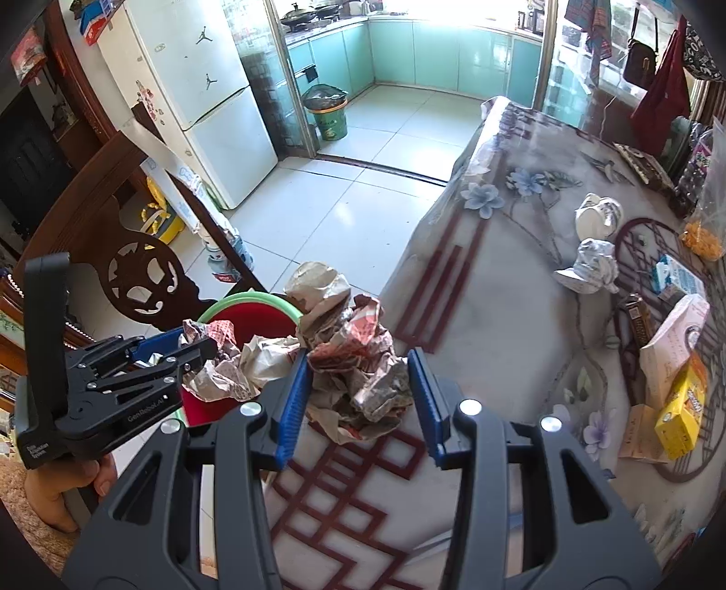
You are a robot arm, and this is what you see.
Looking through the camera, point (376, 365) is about 12 cm away.
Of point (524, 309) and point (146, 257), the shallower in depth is point (524, 309).
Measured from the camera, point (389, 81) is 219 cm away.
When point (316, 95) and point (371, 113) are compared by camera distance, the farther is point (371, 113).
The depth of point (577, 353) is 21 cm.
